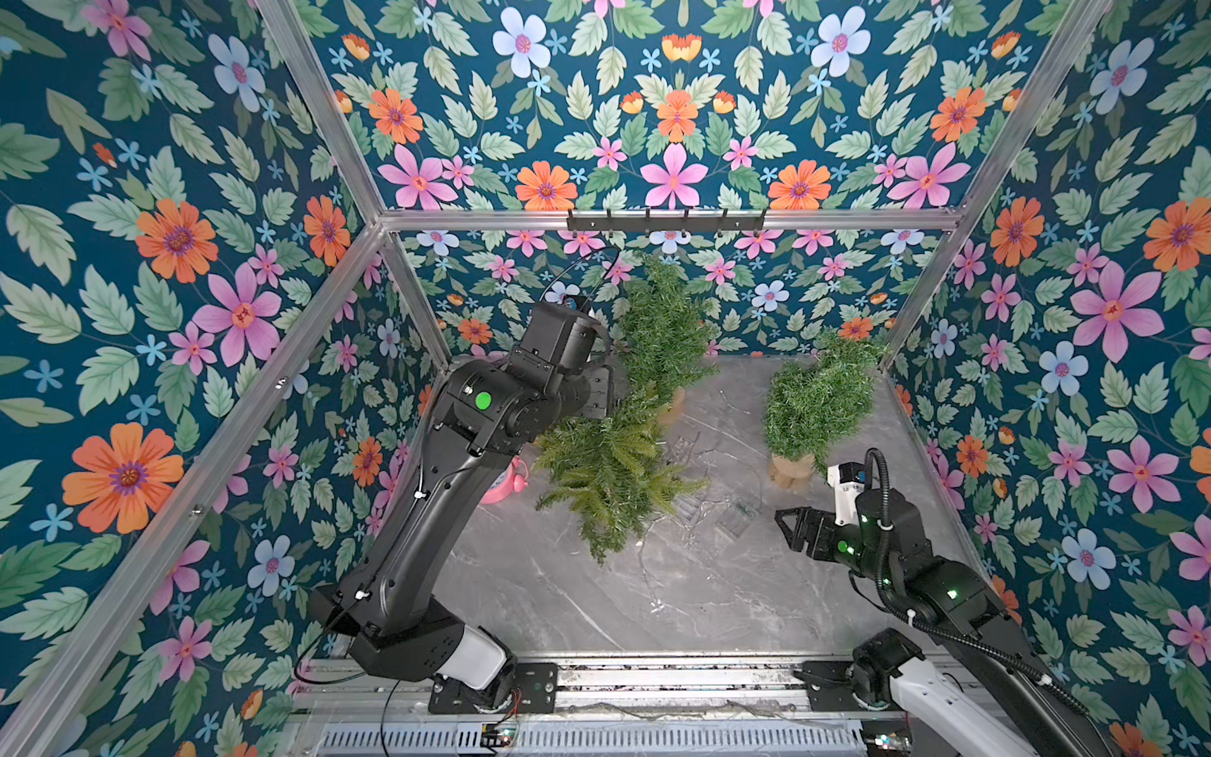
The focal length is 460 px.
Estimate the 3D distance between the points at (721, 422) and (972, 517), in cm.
55.2
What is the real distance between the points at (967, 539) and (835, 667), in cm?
44.0
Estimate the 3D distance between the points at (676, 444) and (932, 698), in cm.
61.1
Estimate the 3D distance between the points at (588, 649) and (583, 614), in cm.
5.8
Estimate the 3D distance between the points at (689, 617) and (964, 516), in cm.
64.1
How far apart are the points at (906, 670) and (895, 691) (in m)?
0.031
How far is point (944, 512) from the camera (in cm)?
100.9
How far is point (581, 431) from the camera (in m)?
0.661
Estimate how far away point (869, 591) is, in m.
0.854
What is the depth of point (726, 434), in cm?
107.8
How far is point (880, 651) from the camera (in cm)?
66.7
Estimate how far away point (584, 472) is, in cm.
79.6
